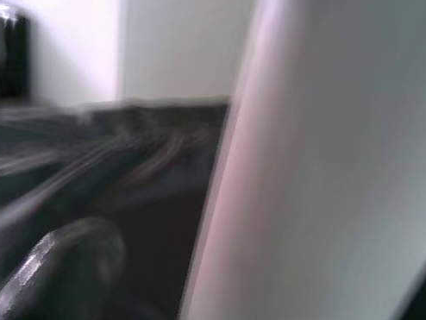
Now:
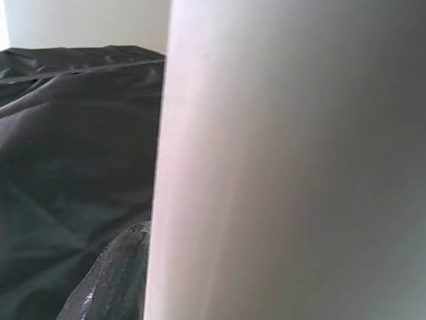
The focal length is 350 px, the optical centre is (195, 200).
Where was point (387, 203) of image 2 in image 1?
out of view
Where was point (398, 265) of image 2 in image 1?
out of view
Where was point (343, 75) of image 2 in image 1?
out of view
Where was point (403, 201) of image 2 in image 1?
out of view
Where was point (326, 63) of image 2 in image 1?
out of view
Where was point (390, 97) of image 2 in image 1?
out of view
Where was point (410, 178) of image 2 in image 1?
out of view
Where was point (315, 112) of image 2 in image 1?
out of view
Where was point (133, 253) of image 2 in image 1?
on the gripper
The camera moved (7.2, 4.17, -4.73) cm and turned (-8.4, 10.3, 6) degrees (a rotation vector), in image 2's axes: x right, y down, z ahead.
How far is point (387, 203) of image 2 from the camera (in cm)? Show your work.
In image 1: out of view, so can't triangulate
Estimated depth ≈ 4.6 cm
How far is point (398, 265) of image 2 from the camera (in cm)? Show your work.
In image 1: out of view, so can't triangulate
Estimated depth ≈ 5.0 cm
